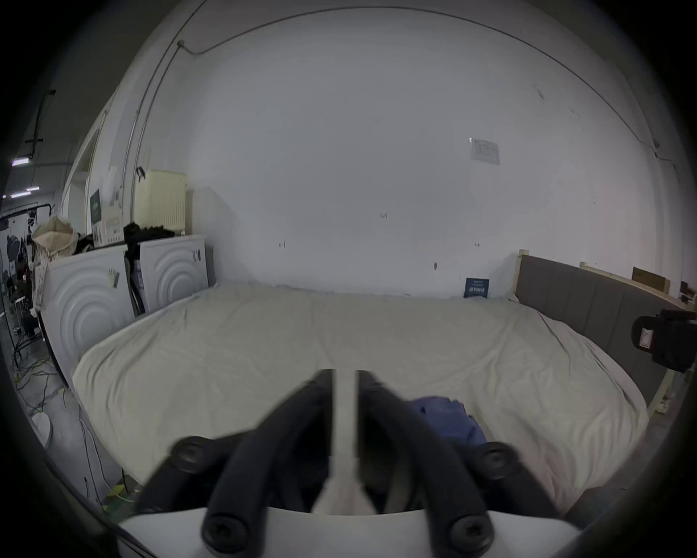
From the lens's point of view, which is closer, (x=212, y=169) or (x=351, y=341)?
(x=351, y=341)

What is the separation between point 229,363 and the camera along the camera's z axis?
471 millimetres

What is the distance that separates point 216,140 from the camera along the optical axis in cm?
117.4

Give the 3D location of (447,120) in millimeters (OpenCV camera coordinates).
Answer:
(629, -1014, 957)

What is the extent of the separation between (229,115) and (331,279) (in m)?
1.557

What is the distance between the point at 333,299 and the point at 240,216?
0.916 meters

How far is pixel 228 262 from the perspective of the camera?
137.7 centimetres

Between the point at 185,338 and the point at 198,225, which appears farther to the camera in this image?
the point at 198,225

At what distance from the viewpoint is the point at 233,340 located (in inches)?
23.06

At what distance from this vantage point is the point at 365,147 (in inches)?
42.62

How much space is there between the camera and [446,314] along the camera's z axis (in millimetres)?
863

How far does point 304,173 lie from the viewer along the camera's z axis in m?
1.167

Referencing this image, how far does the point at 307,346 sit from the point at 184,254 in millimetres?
1090

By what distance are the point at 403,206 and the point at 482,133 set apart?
2.586 feet

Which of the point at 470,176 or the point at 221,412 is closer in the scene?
the point at 221,412

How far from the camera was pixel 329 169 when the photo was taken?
3.743ft

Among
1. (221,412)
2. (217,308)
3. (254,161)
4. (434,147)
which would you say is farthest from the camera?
(254,161)

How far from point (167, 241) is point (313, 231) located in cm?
91.2

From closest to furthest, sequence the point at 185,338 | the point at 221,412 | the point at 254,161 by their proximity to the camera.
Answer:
the point at 221,412 → the point at 185,338 → the point at 254,161

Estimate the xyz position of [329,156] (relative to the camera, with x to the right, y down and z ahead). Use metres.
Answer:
(-0.116, -0.759, 1.122)

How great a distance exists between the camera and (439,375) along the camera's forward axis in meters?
0.470

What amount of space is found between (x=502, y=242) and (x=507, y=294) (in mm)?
353

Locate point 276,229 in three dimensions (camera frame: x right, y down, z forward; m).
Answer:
(-0.468, -0.328, 1.272)
